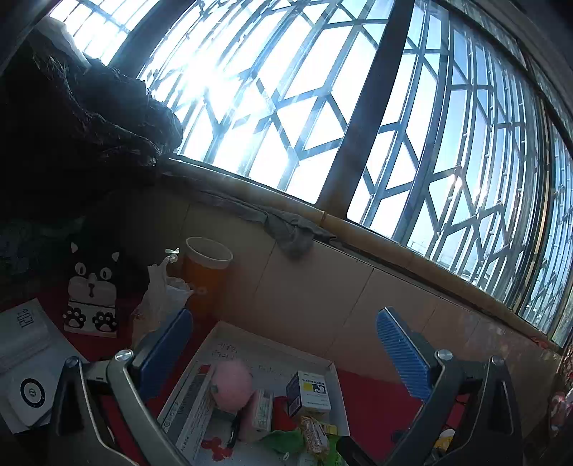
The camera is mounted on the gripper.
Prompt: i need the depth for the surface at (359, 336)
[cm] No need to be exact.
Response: That's 43 centimetres.

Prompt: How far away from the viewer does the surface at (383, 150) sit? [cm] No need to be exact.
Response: The depth is 57 centimetres.

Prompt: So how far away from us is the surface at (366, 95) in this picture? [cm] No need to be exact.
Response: Depth: 48 centimetres.

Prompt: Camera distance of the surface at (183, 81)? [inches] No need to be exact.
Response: The depth is 22 inches.

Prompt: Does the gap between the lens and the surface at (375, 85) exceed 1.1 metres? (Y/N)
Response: N

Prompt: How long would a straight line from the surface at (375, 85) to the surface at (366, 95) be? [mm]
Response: The distance is about 53 millimetres.

